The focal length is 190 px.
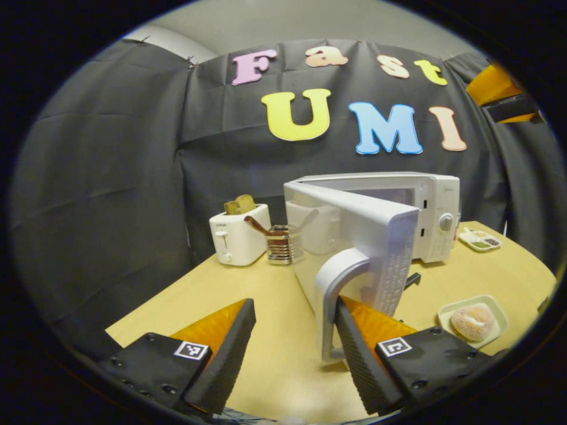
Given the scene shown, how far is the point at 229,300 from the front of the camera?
0.403 m

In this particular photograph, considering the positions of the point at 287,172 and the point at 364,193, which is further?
the point at 287,172

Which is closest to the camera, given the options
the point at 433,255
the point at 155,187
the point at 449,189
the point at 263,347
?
the point at 263,347

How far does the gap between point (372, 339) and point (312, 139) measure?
2.986ft

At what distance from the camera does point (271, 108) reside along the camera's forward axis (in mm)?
845

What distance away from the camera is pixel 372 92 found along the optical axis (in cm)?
74.4

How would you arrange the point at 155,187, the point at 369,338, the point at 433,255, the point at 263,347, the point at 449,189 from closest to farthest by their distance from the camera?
the point at 369,338
the point at 263,347
the point at 449,189
the point at 433,255
the point at 155,187

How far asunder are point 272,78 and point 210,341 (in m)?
1.220

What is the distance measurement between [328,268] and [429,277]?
44.6 centimetres

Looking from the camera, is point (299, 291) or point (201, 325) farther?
point (299, 291)

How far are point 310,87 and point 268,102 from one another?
0.826 ft

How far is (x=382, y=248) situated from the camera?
107mm

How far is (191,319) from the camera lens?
12.60 inches

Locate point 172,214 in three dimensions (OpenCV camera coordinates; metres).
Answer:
(-0.560, 0.010, 0.840)

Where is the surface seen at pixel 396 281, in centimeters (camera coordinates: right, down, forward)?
(8.4, 5.9, 11.5)

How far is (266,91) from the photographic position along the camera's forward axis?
84.4cm

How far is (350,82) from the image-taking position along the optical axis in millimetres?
756

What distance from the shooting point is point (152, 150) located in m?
0.718

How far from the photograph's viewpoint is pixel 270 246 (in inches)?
23.05

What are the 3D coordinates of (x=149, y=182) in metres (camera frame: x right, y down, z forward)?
(-0.631, -0.164, 0.719)

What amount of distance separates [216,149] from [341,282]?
0.956m

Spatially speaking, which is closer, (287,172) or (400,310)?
(400,310)

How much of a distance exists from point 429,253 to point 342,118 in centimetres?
78.7
